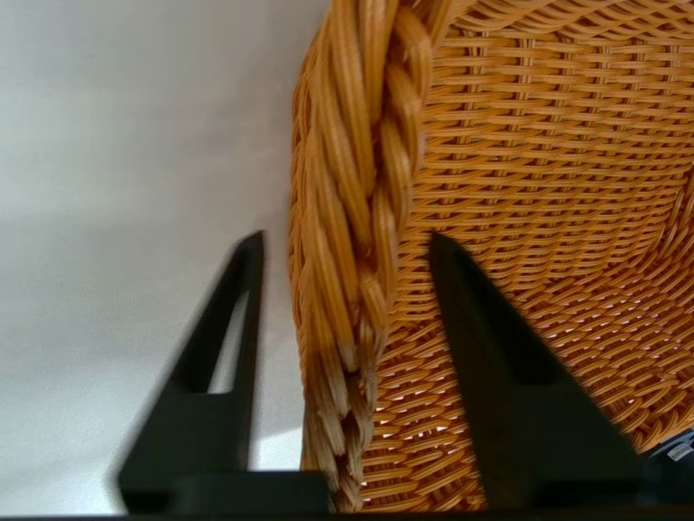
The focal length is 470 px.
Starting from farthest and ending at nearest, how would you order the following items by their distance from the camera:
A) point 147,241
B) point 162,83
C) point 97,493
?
point 97,493, point 147,241, point 162,83

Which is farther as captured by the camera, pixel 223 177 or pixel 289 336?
pixel 289 336

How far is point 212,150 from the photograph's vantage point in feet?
0.456

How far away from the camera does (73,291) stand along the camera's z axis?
5.45 inches

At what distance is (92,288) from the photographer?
0.141m

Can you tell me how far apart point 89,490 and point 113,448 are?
0.079 ft

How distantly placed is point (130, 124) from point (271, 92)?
0.042 m

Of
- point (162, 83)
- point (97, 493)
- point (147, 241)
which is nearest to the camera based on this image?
point (162, 83)

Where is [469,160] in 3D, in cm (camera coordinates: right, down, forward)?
(5.0, -4.1, 19.5)

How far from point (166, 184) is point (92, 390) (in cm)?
8.2

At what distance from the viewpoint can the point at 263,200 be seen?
156mm

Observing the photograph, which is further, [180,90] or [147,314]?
[147,314]

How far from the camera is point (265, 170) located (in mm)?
151

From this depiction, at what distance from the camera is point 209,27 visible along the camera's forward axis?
12.2 centimetres

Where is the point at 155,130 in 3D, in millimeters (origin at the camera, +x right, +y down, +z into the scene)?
(-54, -36, 128)

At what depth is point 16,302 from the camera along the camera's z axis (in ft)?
0.430

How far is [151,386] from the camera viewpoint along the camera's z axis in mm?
172

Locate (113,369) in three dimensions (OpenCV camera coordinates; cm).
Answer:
(-8.3, 3.9, 16.0)

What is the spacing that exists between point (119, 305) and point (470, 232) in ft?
0.490

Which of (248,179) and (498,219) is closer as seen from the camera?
(248,179)

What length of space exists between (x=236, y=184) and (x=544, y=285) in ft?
0.613

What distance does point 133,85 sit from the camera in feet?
0.391

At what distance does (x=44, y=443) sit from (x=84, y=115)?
0.396ft
